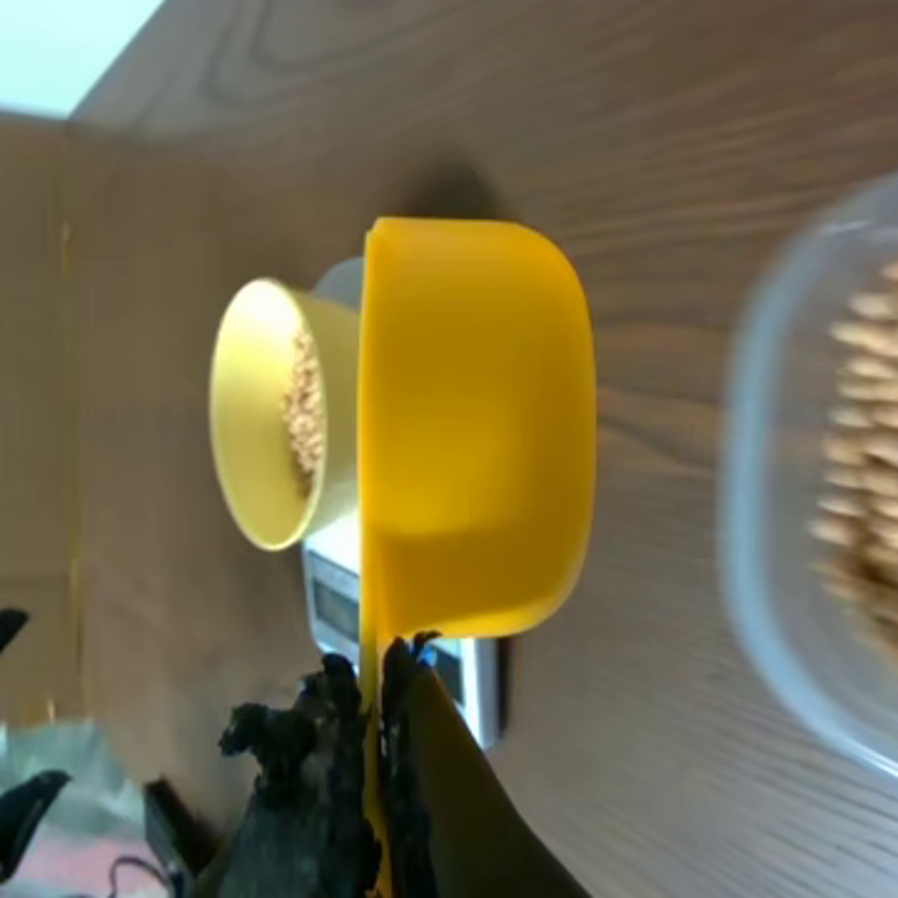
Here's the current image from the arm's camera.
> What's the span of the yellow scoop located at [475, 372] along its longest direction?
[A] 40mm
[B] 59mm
B
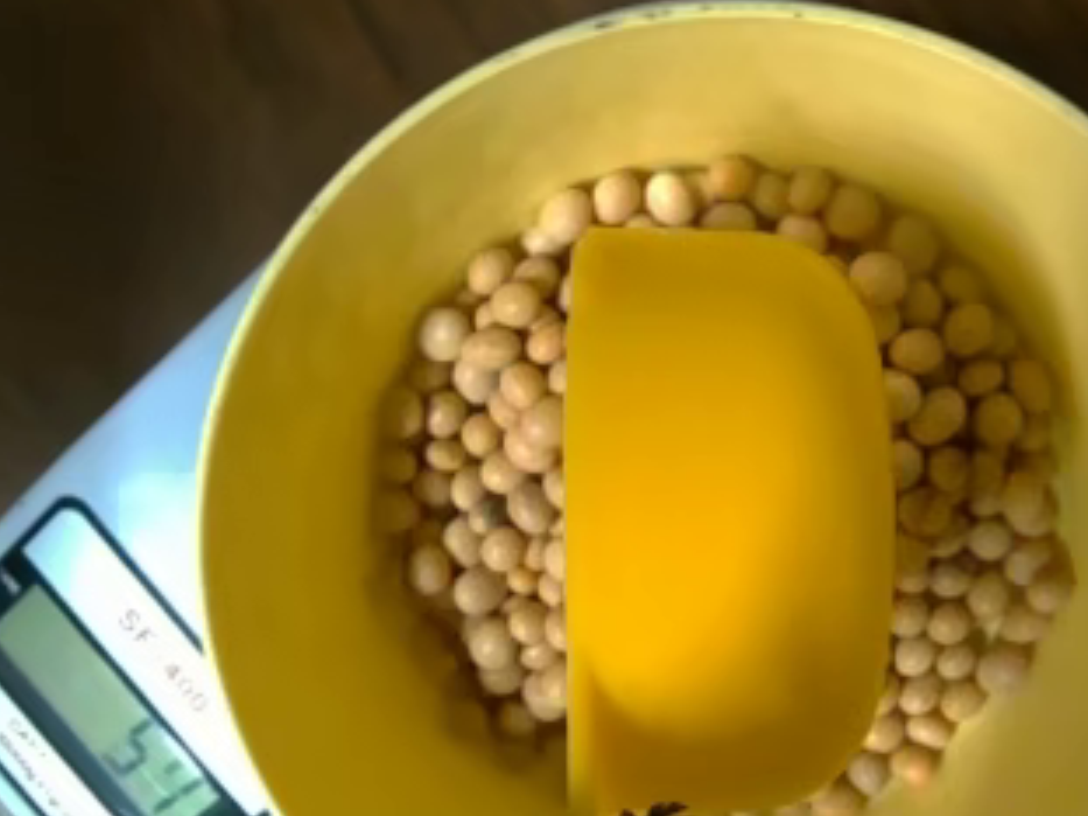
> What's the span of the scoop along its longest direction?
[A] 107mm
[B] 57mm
B
